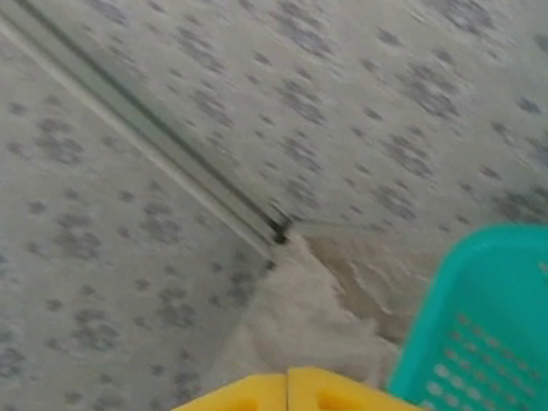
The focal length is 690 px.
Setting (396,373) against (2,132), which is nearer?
(396,373)

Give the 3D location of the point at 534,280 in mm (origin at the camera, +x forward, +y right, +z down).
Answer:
(389, 147, 42)

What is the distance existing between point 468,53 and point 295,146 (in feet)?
0.740

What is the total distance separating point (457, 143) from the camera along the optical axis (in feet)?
1.456

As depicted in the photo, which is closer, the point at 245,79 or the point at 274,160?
the point at 245,79

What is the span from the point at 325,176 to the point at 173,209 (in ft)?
0.568

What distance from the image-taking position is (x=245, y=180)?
0.696 meters

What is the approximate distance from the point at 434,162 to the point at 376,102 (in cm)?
6.6

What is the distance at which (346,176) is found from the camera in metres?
0.571

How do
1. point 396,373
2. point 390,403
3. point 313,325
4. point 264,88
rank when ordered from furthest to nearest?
point 313,325 > point 264,88 > point 396,373 > point 390,403

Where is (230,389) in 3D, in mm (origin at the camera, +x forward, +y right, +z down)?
(86, -5, 22)

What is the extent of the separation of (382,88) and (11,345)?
0.382 metres

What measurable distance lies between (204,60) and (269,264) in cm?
29.0

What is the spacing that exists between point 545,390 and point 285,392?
38.4 centimetres

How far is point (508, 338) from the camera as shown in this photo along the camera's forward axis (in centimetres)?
40.9

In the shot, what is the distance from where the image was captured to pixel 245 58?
48.4cm

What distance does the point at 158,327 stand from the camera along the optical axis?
2.236 feet

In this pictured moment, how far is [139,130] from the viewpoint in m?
0.638

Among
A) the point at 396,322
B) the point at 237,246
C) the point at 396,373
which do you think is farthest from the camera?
the point at 237,246

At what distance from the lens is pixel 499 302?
40.2 cm

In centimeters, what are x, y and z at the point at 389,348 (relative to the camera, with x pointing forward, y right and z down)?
(53.2, 8.7, 10.8)

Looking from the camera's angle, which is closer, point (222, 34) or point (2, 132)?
point (222, 34)

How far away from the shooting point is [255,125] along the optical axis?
1.880 feet
